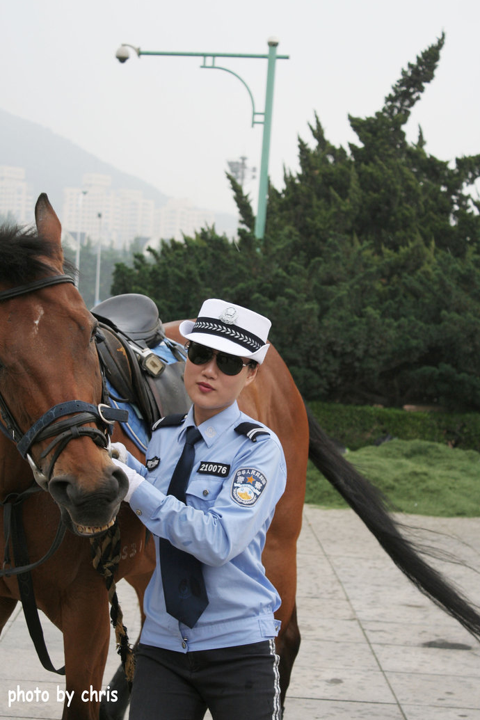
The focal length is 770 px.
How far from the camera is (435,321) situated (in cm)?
1231

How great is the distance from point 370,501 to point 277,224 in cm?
1169

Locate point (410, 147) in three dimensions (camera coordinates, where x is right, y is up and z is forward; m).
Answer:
(4.03, 5.05, 18.25)

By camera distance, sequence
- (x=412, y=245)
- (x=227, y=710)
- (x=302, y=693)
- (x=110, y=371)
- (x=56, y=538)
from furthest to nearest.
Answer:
1. (x=412, y=245)
2. (x=302, y=693)
3. (x=110, y=371)
4. (x=56, y=538)
5. (x=227, y=710)

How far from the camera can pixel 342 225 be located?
15.4 meters

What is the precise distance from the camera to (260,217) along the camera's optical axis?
12187 mm

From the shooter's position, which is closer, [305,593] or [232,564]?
[232,564]

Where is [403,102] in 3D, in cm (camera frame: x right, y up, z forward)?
(420, 662, 1979)

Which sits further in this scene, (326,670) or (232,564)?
(326,670)

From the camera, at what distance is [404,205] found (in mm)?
16584

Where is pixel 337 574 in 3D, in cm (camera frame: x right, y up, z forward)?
(76, -169, 605)

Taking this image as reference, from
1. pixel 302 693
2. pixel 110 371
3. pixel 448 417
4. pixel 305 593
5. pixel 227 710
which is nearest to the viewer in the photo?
pixel 227 710

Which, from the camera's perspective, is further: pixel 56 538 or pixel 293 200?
pixel 293 200

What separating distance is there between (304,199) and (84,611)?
565 inches

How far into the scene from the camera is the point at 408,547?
3.96 metres

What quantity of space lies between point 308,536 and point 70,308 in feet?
18.5

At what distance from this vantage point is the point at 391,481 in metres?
8.84

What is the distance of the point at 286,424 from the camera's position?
3.98 metres

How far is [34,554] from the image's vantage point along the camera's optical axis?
2437 mm

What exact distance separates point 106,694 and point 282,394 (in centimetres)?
166

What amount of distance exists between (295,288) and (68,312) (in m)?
9.65

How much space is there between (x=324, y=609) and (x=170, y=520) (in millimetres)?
3674

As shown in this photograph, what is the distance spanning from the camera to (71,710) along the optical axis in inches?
99.3
